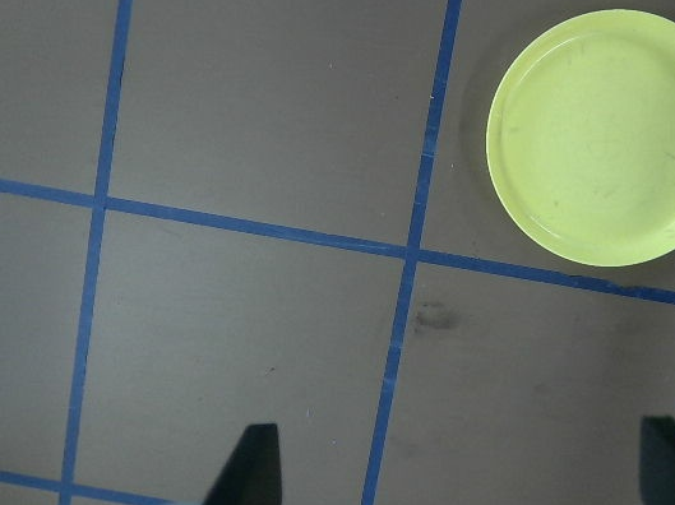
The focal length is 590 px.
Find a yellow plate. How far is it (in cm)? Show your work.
Position in the image: (616, 129)
Edge pixels: (613, 10), (613, 265)
Apparent size = 265 - 10 = 255 px
True size ~ 18.4 cm
Depth = focal length * true size / apparent size = 590 * 18.4 / 255 = 42.6 cm
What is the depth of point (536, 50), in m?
0.426
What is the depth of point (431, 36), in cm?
43.4
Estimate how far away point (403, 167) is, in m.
0.444
